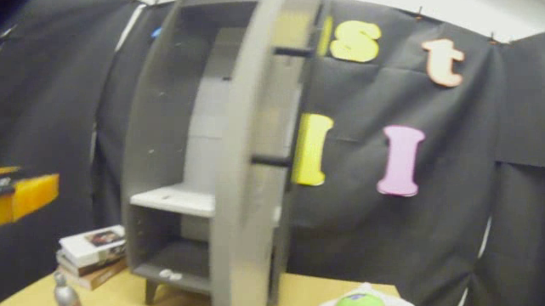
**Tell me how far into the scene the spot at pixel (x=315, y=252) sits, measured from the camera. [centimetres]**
98.0 centimetres.

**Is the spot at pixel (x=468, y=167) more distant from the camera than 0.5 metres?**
Yes

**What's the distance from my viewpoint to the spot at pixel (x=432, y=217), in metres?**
Approximately 0.894 metres.

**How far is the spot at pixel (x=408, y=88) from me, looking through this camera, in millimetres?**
It's 974 millimetres away.

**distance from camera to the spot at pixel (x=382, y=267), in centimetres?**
Approximately 92.5 centimetres.

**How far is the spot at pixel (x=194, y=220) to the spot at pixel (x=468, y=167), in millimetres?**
It's about 1037 millimetres.

